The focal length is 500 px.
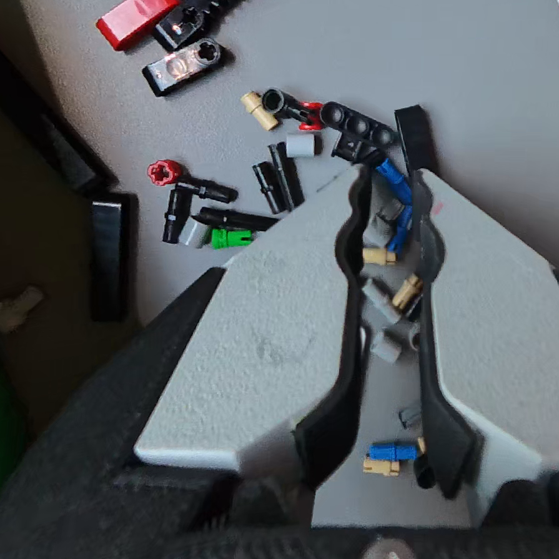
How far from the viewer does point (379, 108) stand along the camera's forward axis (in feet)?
0.49

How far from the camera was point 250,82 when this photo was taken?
15.2 cm

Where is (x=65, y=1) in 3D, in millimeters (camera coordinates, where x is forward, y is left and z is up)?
(152, 58, 80)

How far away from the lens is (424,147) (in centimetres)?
14.6

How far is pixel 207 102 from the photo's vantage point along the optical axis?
0.508 feet

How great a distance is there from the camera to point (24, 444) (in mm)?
181

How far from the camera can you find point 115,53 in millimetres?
154

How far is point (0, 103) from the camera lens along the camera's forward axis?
155 millimetres

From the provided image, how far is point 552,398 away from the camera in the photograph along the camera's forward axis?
6.7cm

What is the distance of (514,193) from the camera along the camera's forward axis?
151 mm
